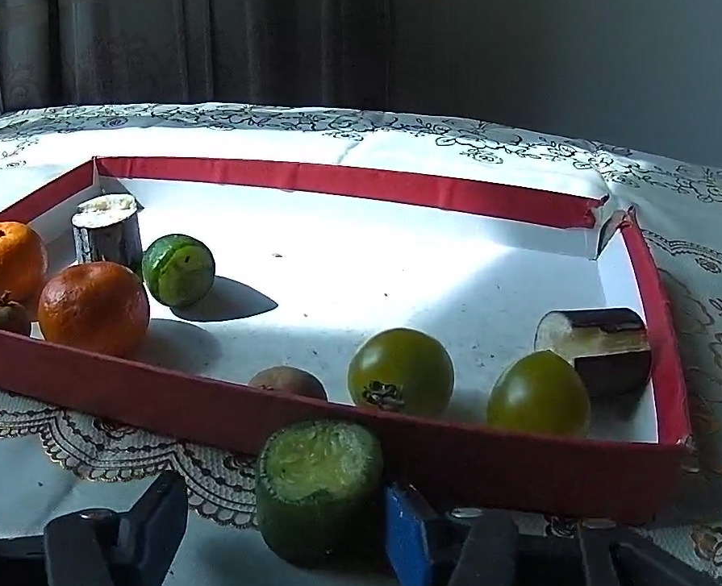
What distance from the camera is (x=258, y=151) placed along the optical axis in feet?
1.530

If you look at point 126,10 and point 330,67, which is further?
point 330,67

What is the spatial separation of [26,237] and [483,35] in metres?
1.100

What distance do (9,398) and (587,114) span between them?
3.737 ft

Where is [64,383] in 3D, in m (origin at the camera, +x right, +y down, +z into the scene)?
(-0.102, 0.030, 0.189)

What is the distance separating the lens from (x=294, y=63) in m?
1.132

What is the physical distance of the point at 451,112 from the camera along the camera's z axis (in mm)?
1246

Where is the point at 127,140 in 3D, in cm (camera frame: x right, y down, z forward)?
(-19.9, -13.7, 48.9)

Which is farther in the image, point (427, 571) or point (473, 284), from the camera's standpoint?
point (473, 284)

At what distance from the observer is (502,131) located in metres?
0.562

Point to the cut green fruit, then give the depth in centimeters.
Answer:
(317, 489), 14.2 centimeters

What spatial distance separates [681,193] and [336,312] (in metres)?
0.364

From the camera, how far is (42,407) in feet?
0.658

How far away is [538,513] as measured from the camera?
6.66 inches

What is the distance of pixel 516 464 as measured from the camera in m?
0.158

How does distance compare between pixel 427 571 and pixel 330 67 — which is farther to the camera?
pixel 330 67

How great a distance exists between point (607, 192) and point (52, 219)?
38.7 cm

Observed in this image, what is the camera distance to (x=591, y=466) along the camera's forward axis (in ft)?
0.505
